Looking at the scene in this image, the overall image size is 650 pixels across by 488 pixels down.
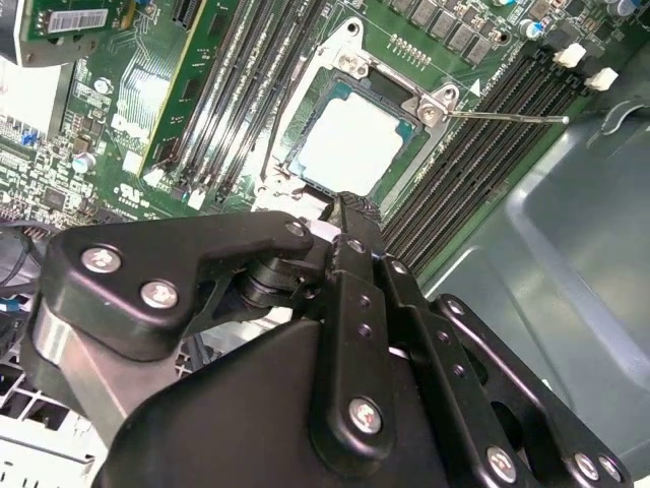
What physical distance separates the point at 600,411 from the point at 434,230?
0.124 metres

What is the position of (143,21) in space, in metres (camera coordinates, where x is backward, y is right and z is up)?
(-0.182, -0.082, 0.100)

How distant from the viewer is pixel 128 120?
206 mm

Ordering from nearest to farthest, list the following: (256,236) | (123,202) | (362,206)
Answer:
(256,236) → (362,206) → (123,202)

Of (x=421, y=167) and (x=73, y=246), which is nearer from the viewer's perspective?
(x=73, y=246)

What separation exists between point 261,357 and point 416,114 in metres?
0.162

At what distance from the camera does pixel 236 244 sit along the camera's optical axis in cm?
9.3

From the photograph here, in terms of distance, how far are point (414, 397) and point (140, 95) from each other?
191 mm

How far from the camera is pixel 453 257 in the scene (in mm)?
245

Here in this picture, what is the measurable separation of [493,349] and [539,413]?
0.063 ft

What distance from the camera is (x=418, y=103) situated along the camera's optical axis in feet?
0.642

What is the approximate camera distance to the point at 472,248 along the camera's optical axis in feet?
0.770

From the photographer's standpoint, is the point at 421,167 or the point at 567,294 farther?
the point at 421,167

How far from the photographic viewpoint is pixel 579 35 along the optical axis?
0.589 ft

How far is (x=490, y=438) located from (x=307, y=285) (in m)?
0.060

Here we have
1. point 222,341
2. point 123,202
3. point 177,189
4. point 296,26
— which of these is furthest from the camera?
point 222,341

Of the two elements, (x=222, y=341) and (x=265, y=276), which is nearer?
(x=265, y=276)

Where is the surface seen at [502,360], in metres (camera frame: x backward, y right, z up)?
(-0.104, 0.046, -0.031)

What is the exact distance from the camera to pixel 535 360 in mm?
164

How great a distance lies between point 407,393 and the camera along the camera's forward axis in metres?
0.082

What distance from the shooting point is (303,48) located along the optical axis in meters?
0.186

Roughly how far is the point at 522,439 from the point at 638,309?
8.1 centimetres

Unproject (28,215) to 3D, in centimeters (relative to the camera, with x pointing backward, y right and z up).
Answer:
(-23.8, -17.5, 1.6)
